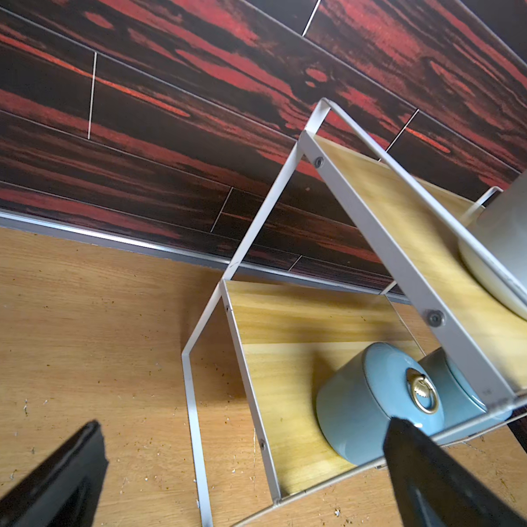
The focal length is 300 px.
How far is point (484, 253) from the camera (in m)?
0.128
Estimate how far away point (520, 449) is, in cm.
64.6
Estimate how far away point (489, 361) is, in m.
0.121
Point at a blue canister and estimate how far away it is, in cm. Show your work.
Pixel: (381, 387)
Edge pixels: (319, 425), (429, 377)
Apparent size = √((429 − 319)² + (425 − 377)²) = 120 px
Physical size ≈ 9.7 cm
Depth = focal length × physical size / apparent size = 300 × 9.7 / 120 = 24.2 cm
